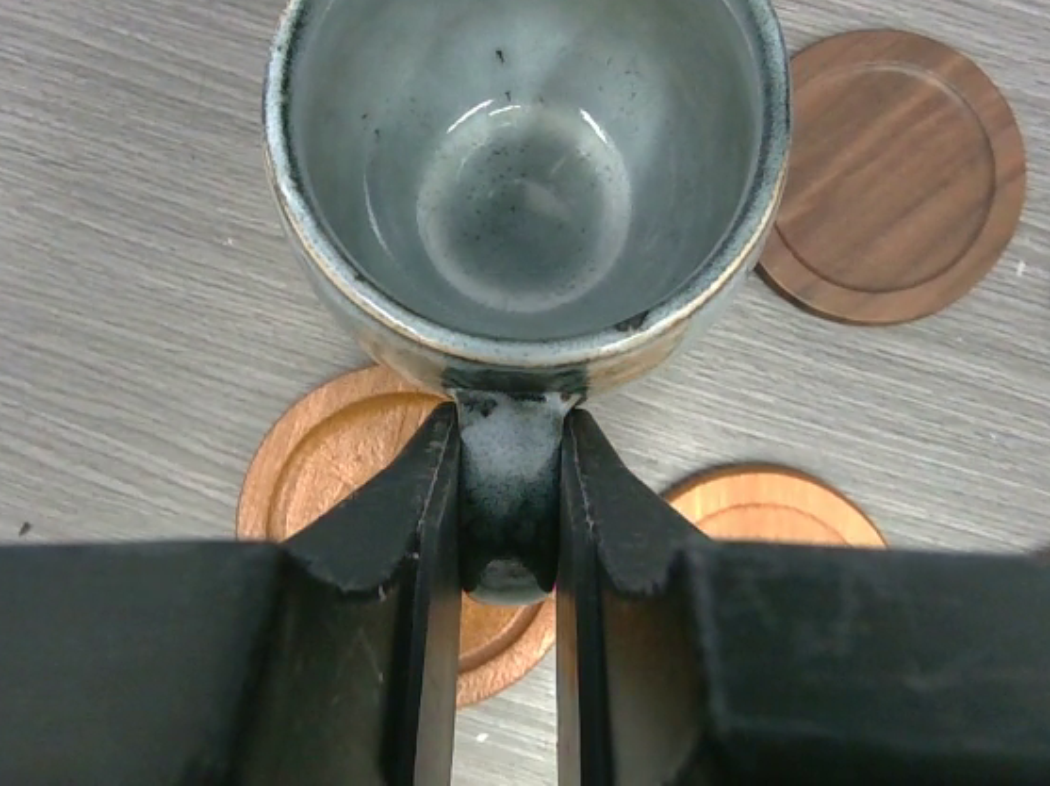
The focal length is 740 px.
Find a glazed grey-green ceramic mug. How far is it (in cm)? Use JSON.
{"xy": [528, 115], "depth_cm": 14.8}
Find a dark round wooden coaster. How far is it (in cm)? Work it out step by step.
Location: (905, 174)
Edge pixels: (878, 322), (922, 37)
Span in the image = √((922 − 878)² + (322 − 37)²) = 288 px
True span ≈ 8.7 cm
Depth = focal length × true span / span in the image = 740 × 8.7 / 288 = 22.4 cm
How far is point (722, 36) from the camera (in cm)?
12.3
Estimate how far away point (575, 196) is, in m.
0.15
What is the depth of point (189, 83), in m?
0.24
